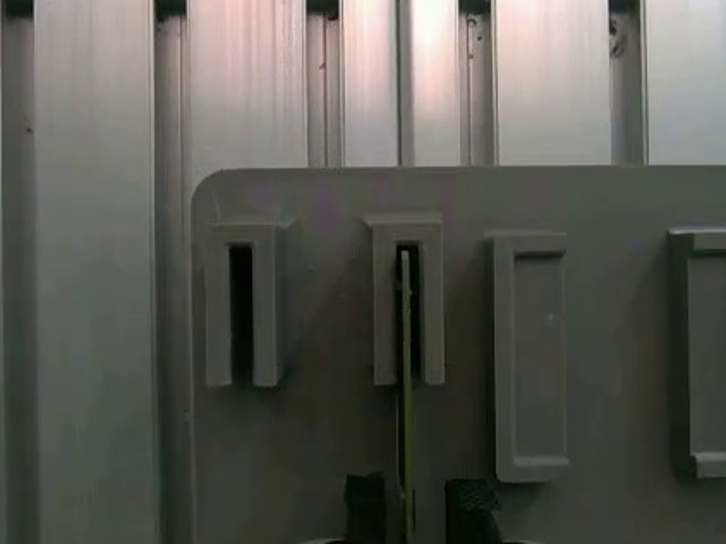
range the spot at x=165, y=206 to the spot at x=361, y=491 (mm)	88
less depth (the spot at x=361, y=491 vs the spot at x=646, y=21)	spot at x=361, y=491
distance the spot at x=124, y=134 to the spot at x=170, y=515 (mm)	99
lens-to-spot at x=191, y=76 distance (mm)	174
